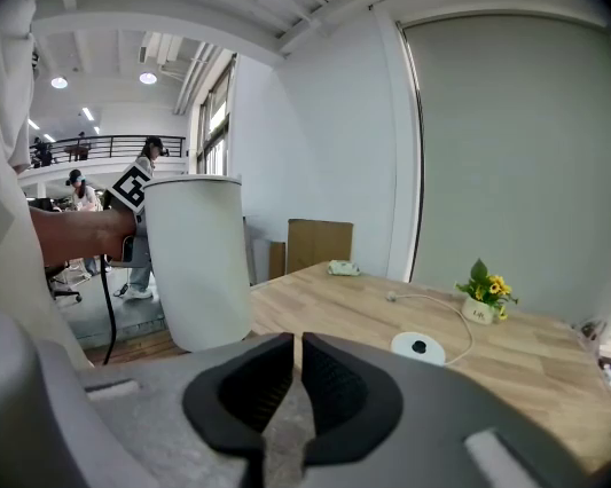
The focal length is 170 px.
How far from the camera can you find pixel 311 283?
811 millimetres

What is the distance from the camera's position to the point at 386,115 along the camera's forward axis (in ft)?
2.77

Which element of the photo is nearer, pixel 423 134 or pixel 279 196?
pixel 423 134

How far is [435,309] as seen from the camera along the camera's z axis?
56.1cm

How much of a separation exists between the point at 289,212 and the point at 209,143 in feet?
13.12

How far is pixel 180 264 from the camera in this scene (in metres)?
0.17

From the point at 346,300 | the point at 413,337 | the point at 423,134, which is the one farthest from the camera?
the point at 423,134

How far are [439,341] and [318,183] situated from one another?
1184 millimetres

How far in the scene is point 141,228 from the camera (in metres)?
0.20

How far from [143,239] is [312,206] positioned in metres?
1.21

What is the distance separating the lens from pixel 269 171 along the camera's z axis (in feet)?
5.47

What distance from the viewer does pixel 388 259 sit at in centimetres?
97.6

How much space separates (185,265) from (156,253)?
46mm

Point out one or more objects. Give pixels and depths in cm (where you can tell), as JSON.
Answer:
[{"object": "kettle", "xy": [200, 259], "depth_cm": 17.2}, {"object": "cable", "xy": [435, 298]}]

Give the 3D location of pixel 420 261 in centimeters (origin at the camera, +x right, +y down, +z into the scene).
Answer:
(71.6, 10.8, 97.5)

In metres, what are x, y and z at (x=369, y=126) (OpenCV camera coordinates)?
(0.403, -0.729, 0.932)

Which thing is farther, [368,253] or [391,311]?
[368,253]

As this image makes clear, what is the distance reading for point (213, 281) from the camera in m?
0.18
